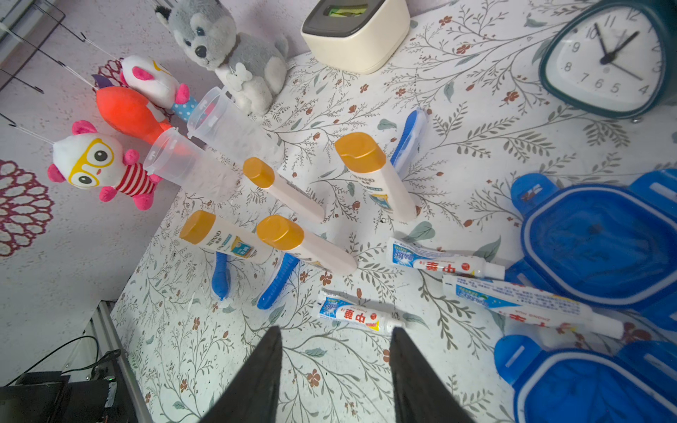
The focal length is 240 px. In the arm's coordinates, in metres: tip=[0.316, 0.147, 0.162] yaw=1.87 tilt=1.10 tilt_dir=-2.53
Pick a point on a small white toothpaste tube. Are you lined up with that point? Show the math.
Small white toothpaste tube: pixel (532, 306)
Spot straight below the gripper: (428, 353)
Offset right in the image: about 0.083 m
Offset up in the image: about 0.027 m
Image right, in the arm's axes = (cos(yaw), sin(yaw)) = (cos(1.87), sin(1.87)) = (-0.295, 0.956)
Image up, in the arm's axes = (-sin(yaw), cos(yaw)) = (-0.956, -0.295)
Move = offset right * image right + offset up * image up = 0.083 * (-0.295, 0.956) + 0.027 * (-0.956, -0.295) = (-0.050, 0.071) m
New position = tip + move = (0.316, 0.147) + (-0.050, 0.071) = (0.266, 0.218) m
Length of the move = sqrt((-0.050)^2 + 0.071^2) = 0.087 m
Lined up (within 0.02 m)? 0.087 >= 0.02, so no
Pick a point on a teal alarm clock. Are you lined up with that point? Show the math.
Teal alarm clock: pixel (607, 63)
Spot straight below the gripper: (428, 353)
Offset right in the image: about 0.182 m
Offset up in the image: about 0.180 m
Image right, in the arm's axes = (cos(yaw), sin(yaw)) = (cos(1.87), sin(1.87)) = (-0.295, 0.956)
Image up, in the arm's axes = (-sin(yaw), cos(yaw)) = (-0.956, -0.295)
Move = offset right * image right + offset up * image up = 0.182 * (-0.295, 0.956) + 0.180 * (-0.956, -0.295) = (-0.226, 0.121) m
New position = tip + move = (0.316, 0.147) + (-0.226, 0.121) = (0.090, 0.268) m
Length of the move = sqrt((-0.226)^2 + 0.121^2) = 0.256 m
Lined up (within 0.02 m)? 0.256 >= 0.02, so no
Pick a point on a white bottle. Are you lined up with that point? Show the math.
White bottle: pixel (363, 156)
Spot straight below the gripper: (428, 353)
Offset right in the image: about 0.004 m
Offset up in the image: about 0.115 m
Image right, in the arm's axes = (cos(yaw), sin(yaw)) = (cos(1.87), sin(1.87)) = (-0.295, 0.956)
Image up, in the arm's axes = (-sin(yaw), cos(yaw)) = (-0.956, -0.295)
Move = offset right * image right + offset up * image up = 0.004 * (-0.295, 0.956) + 0.115 * (-0.956, -0.295) = (-0.111, -0.030) m
New position = tip + move = (0.316, 0.147) + (-0.111, -0.030) = (0.205, 0.117) m
Length of the move = sqrt((-0.111)^2 + (-0.030)^2) = 0.115 m
Lined up (within 0.02 m)? 0.115 >= 0.02, so no
